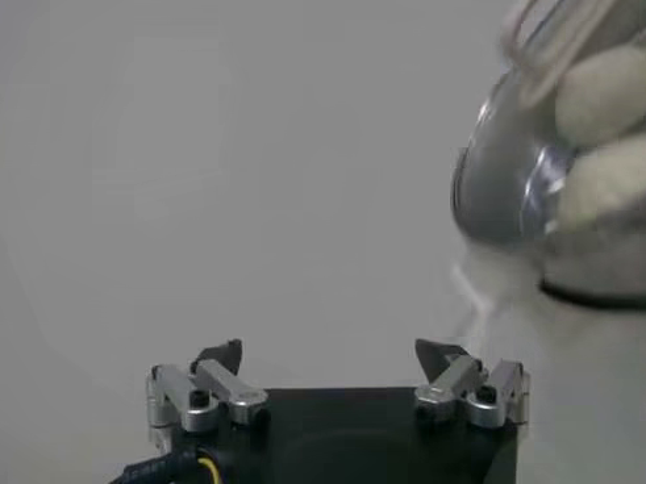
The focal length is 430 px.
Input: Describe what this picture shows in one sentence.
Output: A robot gripper with two fingers faces a plain grey surface, while a shiny, blurry metallic container with rounded off-white things by it is partly in view at the upper right.
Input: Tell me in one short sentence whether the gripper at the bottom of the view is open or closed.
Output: The gripper is open, with its two fingers spread apart.
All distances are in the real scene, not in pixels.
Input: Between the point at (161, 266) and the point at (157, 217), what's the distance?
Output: 2.8 in
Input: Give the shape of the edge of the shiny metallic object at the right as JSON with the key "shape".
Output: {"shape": "curved"}
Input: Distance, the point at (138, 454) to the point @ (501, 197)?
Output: 26.0 in
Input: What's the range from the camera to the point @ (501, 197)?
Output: 14.6 in
